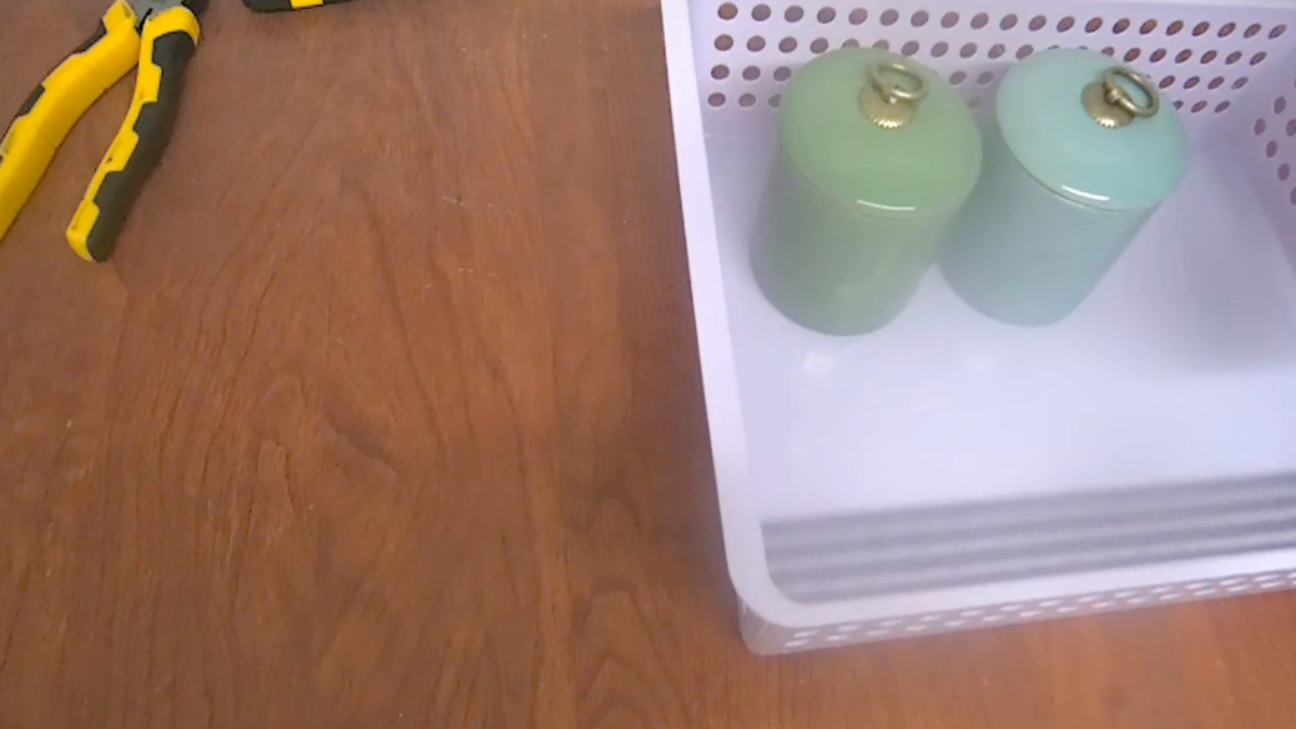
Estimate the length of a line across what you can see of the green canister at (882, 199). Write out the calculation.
Real size ≈ 7.0 cm
Opposite edges: (771, 169), (952, 219)
Size in pixels = √((952 - 771)² + (219 - 169)²) = 188 px
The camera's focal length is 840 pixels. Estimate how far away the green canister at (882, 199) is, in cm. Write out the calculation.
Depth = focal length · real size / size in pixels = 840 · 7.0 / 188 = 31.3 cm
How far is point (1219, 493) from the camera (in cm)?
36.5
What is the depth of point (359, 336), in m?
0.336
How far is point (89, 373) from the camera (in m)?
0.311
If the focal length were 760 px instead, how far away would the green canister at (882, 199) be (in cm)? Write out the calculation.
Depth = focal length · real size / size in pixels = 760 · 7.0 / 188 = 28.3 cm
